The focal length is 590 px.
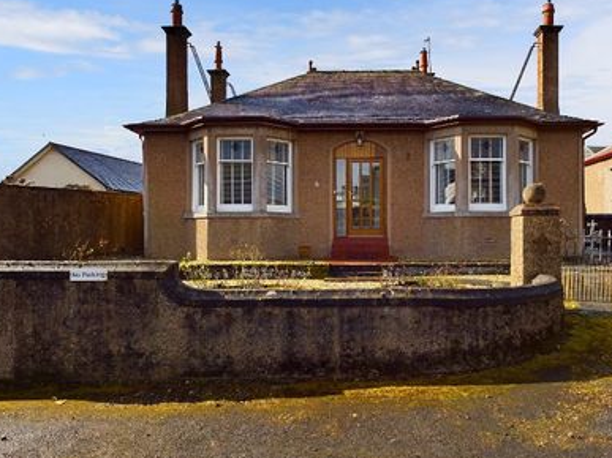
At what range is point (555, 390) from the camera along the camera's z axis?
5.90 m

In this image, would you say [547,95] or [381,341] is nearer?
[381,341]

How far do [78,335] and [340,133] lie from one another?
32.1 ft

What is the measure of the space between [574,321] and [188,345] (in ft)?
18.2

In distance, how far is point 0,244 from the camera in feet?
40.3

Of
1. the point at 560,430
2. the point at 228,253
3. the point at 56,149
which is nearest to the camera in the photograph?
the point at 560,430

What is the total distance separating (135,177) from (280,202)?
26.8 metres

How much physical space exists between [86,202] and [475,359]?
1175 cm

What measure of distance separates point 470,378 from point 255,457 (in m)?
2.74

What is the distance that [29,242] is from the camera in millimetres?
13208

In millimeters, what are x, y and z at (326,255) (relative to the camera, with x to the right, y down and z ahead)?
(548, 660, 15193)

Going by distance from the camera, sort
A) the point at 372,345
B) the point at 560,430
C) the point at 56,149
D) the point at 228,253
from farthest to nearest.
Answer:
the point at 56,149
the point at 228,253
the point at 372,345
the point at 560,430

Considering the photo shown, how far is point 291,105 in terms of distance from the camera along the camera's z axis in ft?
53.5

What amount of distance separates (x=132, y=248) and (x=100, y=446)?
13.4 metres

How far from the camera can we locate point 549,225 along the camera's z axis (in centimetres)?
797

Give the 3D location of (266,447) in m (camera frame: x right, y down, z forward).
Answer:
(-0.31, 1.76, 4.86)

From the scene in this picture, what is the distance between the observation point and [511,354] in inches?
265

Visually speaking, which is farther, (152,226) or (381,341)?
(152,226)

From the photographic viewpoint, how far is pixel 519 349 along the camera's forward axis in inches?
267

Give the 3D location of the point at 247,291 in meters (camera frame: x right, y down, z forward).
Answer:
(-0.64, 0.69, 6.73)

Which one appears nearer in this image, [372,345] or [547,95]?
[372,345]

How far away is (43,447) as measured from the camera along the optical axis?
16.6ft

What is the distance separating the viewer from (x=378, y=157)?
15.0 metres
